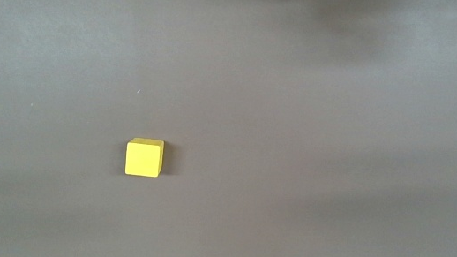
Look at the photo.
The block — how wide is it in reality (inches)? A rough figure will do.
About 2 inches
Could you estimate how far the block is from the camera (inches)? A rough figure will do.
About 20 inches
